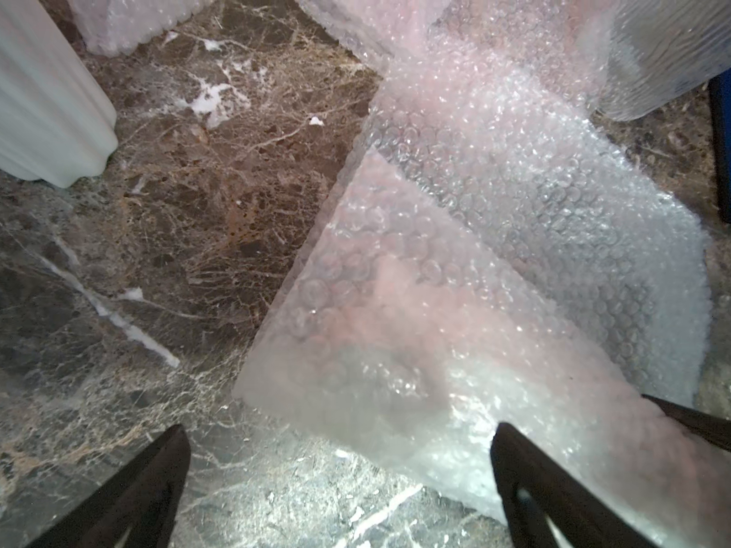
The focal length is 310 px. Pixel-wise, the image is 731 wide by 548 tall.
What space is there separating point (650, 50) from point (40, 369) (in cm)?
41.8

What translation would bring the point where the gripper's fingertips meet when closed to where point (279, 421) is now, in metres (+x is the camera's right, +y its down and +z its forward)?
(-0.040, 0.029, 0.073)

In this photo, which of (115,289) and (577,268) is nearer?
(115,289)

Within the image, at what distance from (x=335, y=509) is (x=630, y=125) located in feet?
1.175

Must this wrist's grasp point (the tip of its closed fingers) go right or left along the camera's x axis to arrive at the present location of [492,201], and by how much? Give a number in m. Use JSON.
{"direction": "right", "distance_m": 0.093}

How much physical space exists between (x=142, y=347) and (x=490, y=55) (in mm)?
295

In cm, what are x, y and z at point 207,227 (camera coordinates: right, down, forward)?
(-9.0, -2.5, 16.7)

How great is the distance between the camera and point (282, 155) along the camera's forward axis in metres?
0.184

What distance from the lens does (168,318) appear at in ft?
0.513

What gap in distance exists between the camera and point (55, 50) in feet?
0.347

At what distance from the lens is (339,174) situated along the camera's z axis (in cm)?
19.4

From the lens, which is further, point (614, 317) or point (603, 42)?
point (603, 42)

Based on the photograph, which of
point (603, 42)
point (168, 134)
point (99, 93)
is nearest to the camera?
point (99, 93)

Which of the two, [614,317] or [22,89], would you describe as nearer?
[22,89]

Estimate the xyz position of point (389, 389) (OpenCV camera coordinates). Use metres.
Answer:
(0.010, 0.047, 0.135)

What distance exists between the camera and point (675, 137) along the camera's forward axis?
0.970 feet

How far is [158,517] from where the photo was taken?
79 millimetres

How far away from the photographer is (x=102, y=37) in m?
0.155

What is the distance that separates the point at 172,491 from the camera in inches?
3.28

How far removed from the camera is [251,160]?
0.178 metres

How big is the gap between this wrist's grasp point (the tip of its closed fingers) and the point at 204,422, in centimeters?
10.2

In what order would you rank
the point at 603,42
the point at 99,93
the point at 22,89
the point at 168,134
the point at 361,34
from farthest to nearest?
the point at 603,42
the point at 361,34
the point at 168,134
the point at 99,93
the point at 22,89

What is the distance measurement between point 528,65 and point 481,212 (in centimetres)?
13.2

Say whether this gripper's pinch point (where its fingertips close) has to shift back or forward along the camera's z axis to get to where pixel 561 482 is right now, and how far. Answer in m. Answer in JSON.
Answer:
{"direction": "back", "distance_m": 0.022}

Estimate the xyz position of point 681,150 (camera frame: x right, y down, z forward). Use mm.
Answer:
(277, -102, 296)

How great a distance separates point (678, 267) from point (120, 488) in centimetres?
37.0

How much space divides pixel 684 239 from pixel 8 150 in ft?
1.444
